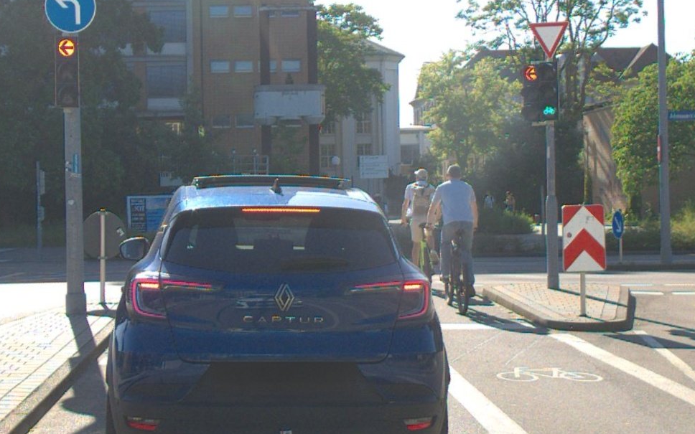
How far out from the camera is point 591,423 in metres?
7.92

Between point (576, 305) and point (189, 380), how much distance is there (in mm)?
9365

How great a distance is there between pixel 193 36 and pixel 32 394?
72.3 m

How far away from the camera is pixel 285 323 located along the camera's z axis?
5.63 metres

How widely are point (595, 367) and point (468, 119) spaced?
2629 inches

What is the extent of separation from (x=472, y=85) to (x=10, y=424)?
74357 millimetres

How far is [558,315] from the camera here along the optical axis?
45.9 feet

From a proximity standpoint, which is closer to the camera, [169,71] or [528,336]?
[528,336]

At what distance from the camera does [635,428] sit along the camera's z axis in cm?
784

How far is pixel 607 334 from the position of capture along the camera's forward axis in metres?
13.1

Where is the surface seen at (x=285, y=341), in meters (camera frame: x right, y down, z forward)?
(-0.30, 0.57, 5.60)

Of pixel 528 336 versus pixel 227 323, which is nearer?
pixel 227 323

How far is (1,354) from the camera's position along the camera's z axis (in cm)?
1019

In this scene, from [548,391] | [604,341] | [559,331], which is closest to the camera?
[548,391]

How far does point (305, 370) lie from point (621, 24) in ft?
220

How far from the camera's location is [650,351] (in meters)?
11.6

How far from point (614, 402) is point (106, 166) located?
4633 centimetres

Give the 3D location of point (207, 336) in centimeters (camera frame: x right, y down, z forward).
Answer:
(-67, 55, 556)

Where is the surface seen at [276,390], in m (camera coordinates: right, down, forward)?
(-0.35, 0.81, 5.65)

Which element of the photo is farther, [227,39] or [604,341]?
[227,39]

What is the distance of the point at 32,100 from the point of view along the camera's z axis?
53.6m

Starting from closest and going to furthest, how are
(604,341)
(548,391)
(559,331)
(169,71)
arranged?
(548,391), (604,341), (559,331), (169,71)

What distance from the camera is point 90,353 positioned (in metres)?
10.3
